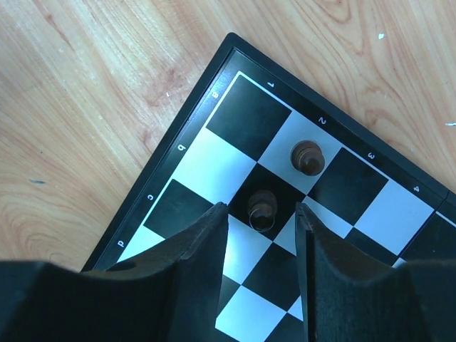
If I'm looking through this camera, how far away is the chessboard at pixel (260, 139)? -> 15.6 centimeters
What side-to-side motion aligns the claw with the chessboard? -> 0.1 centimeters to the left
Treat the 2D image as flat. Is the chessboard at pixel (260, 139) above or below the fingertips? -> above
